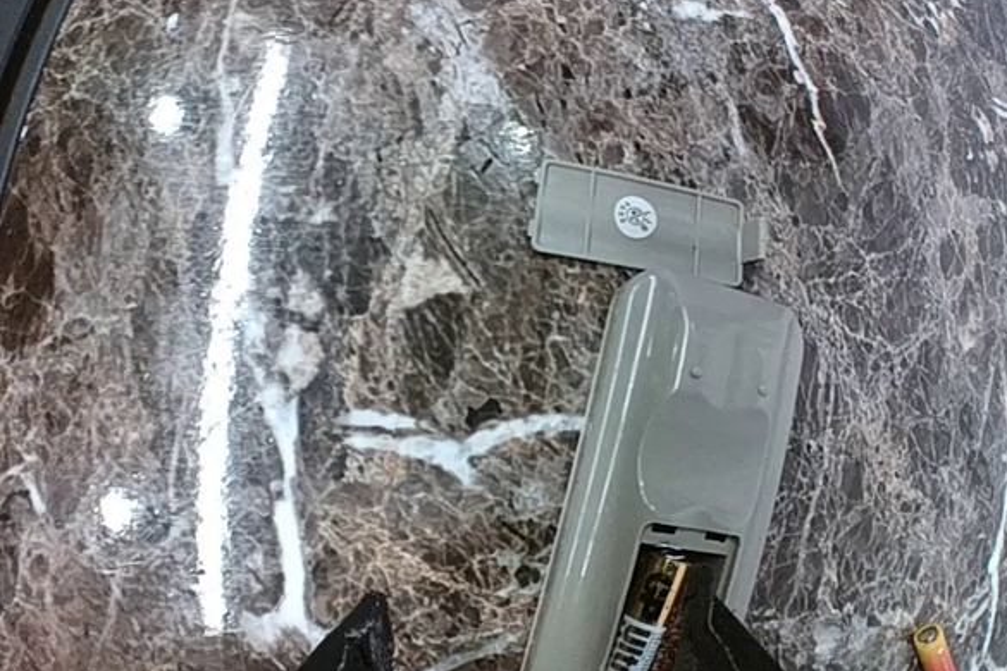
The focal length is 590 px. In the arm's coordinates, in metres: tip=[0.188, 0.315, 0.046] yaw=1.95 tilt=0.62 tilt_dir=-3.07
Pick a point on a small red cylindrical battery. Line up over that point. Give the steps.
Small red cylindrical battery: at (932, 642)
Spot straight below the gripper: (504, 567)
Error right in the image ≈ 0.133 m
Error up in the image ≈ -0.044 m
Image right, in the arm's axes = (cos(yaw), sin(yaw)) = (cos(1.95), sin(1.95)) = (-0.370, 0.929)
Image up, in the arm's axes = (-sin(yaw), cos(yaw)) = (-0.929, -0.370)
Move = error right × image right + error up × image up = 0.133 × (-0.370, 0.929) + (-0.044) × (-0.929, -0.370) = (-0.008, 0.140) m
New position = tip + move = (0.188, 0.315) + (-0.008, 0.140) = (0.180, 0.455) m
Distance to move = √((-0.008)² + 0.140²) = 0.140 m
Lined up to begin with (within 0.02 m)? 0.140 ≥ 0.02, so no
